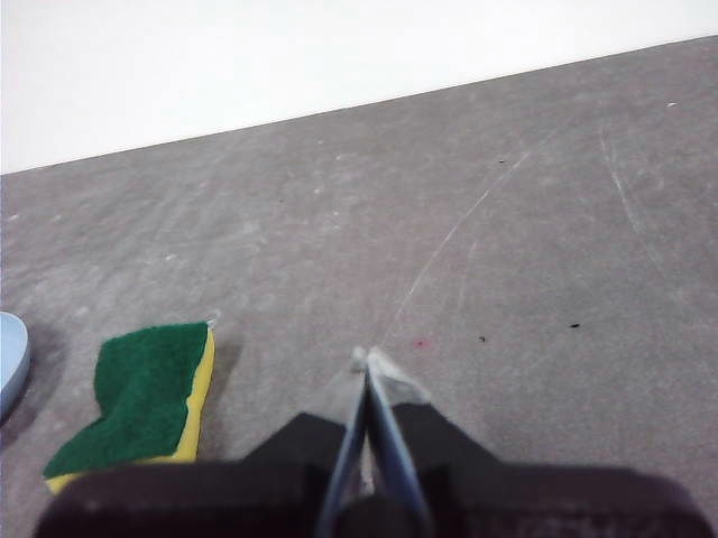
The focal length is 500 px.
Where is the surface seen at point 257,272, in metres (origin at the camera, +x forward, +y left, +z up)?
(0.414, 0.091, -0.004)

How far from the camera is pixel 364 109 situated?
74.0 centimetres

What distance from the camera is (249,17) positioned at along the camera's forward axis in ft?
2.28

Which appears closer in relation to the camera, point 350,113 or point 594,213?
point 594,213

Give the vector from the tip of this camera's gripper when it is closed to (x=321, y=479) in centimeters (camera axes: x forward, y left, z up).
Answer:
(-6.3, 0.6, -0.3)

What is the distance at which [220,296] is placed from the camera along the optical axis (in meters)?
0.40

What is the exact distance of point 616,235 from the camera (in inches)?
14.02

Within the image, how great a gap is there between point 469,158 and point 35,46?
0.65 m

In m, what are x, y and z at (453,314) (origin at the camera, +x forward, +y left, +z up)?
(0.324, -0.055, -0.030)

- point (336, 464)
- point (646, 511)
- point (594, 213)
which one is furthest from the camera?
point (594, 213)

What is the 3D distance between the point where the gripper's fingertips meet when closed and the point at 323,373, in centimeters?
17.6

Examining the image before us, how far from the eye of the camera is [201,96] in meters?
0.76

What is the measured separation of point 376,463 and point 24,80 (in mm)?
878

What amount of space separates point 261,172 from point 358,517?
56.8 cm

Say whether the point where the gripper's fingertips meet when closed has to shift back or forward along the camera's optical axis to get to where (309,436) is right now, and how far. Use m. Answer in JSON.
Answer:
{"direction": "back", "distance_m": 0.047}

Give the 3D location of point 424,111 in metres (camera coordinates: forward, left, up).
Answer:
(0.672, -0.075, 0.208)

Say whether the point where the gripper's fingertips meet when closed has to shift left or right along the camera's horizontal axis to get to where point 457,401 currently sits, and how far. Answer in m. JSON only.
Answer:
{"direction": "right", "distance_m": 0.047}

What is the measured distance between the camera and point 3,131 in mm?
794

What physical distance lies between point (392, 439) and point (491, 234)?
318mm

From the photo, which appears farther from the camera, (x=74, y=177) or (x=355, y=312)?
(x=74, y=177)

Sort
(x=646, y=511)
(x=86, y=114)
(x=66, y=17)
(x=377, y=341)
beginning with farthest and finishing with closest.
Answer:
(x=86, y=114) → (x=66, y=17) → (x=377, y=341) → (x=646, y=511)

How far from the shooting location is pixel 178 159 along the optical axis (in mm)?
712

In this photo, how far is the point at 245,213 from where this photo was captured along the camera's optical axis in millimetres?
516

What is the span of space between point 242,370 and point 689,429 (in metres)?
0.24

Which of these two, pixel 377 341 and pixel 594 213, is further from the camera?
pixel 594 213

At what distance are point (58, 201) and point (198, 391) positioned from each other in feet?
1.66

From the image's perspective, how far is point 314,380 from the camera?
300 millimetres
